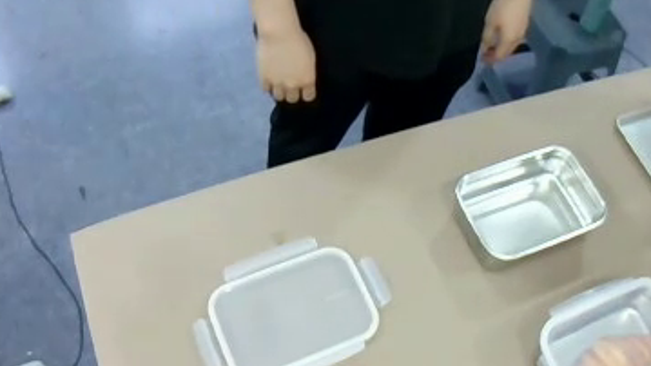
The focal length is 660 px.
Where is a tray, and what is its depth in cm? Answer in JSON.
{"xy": [528, 203], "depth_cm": 88.3}
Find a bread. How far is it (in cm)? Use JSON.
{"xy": [615, 363], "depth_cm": 74.4}
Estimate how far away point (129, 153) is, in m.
1.909
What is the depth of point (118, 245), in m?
0.801
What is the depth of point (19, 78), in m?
2.016
